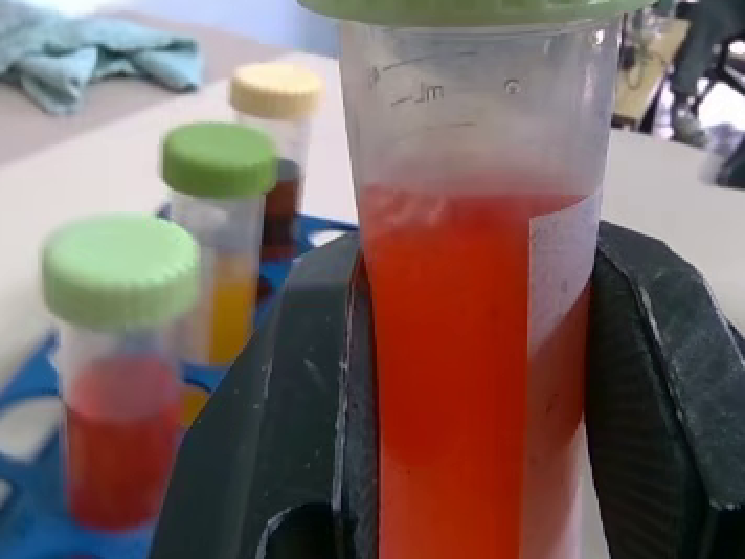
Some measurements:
(1) Quick one: is the cream ribbed cap seen at (283, 93) under 2 centimetres wide? (Y/N)
Solution: N
